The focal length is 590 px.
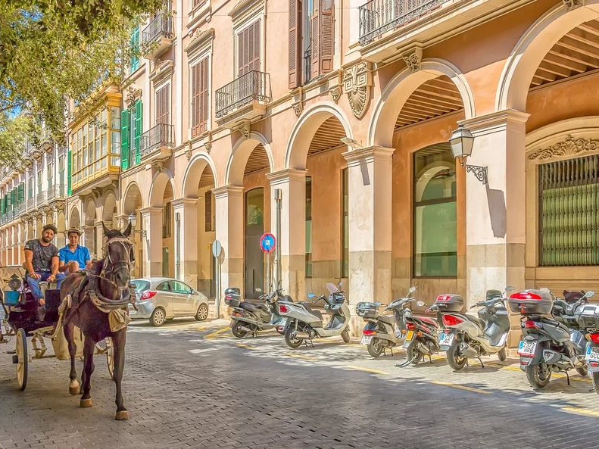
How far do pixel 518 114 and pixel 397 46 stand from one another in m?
3.25

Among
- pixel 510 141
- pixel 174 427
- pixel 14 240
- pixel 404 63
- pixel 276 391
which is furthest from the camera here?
pixel 14 240

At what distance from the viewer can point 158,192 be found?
2537 centimetres

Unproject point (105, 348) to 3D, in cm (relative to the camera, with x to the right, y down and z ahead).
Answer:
(-280, 180, 858)

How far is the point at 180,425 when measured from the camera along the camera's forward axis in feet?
20.5

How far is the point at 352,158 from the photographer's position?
47.3 feet

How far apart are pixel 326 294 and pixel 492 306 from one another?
11533mm

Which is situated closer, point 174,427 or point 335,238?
point 174,427

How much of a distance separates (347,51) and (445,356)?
26.0 ft

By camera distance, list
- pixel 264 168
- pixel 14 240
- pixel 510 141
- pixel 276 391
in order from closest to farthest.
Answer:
pixel 276 391 → pixel 510 141 → pixel 264 168 → pixel 14 240

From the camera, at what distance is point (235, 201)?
66.0 ft

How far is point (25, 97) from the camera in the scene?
11303 mm

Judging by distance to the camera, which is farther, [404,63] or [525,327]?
[404,63]

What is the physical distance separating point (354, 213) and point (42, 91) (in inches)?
289

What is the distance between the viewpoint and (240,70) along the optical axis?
64.5 ft

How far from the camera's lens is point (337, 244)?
67.4ft

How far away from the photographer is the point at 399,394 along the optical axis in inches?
307

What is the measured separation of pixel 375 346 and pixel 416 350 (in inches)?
40.4

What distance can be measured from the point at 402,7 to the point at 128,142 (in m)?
18.7

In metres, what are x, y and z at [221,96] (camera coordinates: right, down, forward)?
(-2.60, -4.27, 19.83)

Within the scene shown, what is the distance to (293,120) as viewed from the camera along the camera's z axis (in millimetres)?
16890

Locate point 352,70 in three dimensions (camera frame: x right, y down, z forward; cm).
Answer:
(129, -375, 1445)

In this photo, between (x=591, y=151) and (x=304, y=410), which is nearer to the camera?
(x=304, y=410)
